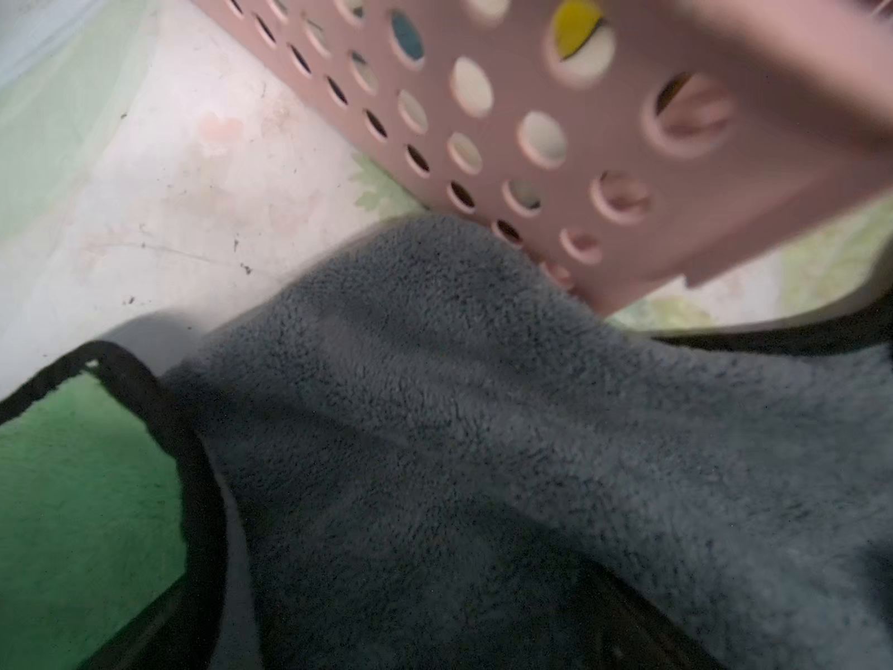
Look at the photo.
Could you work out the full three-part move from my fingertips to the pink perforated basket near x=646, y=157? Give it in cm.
Head 3.5 cm right, 8.8 cm up and 0.4 cm back.
